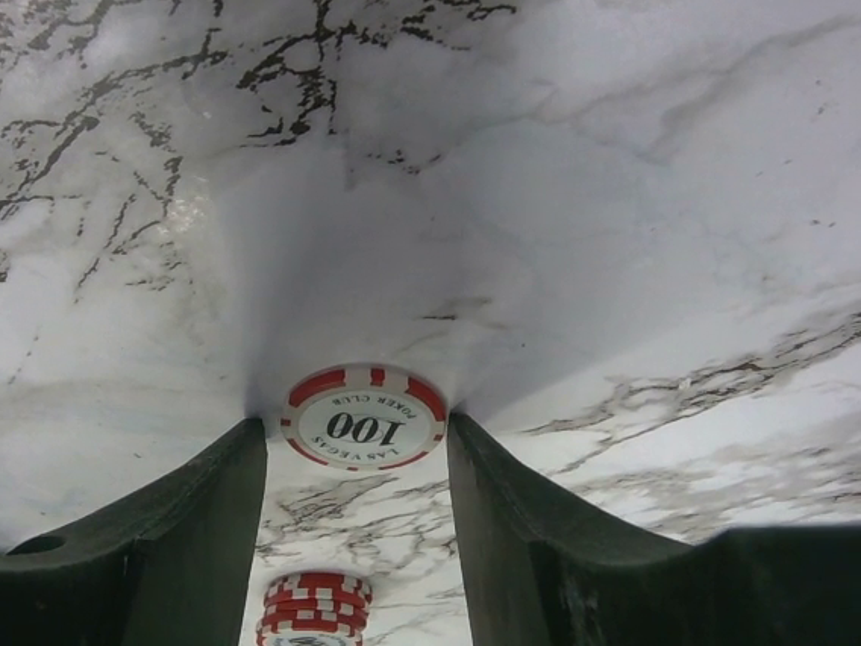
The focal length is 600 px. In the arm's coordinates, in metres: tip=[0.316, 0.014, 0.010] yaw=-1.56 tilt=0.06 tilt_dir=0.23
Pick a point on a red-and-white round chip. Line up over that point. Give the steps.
Red-and-white round chip: at (350, 417)
Going straight down, the gripper lands at: (355, 427)
Error right in the image ≈ -0.001 m
Error up in the image ≈ 0.008 m
Image right, in the arm's axes = (cos(yaw), sin(yaw)) = (cos(-1.56), sin(-1.56)) = (0.011, -1.000)
Image up, in the arm's axes = (-sin(yaw), cos(yaw)) = (1.000, 0.011)
Move = error right * image right + error up * image up = -0.001 * (0.011, -1.000) + 0.008 * (1.000, 0.011) = (0.008, 0.001) m
New position = tip + move = (0.316, 0.014) + (0.008, 0.001) = (0.324, 0.015) m
Distance to move = sqrt(0.008^2 + 0.001^2) = 0.008 m
Lined up to begin with (within 0.02 m)? 0.008 < 0.02, so yes
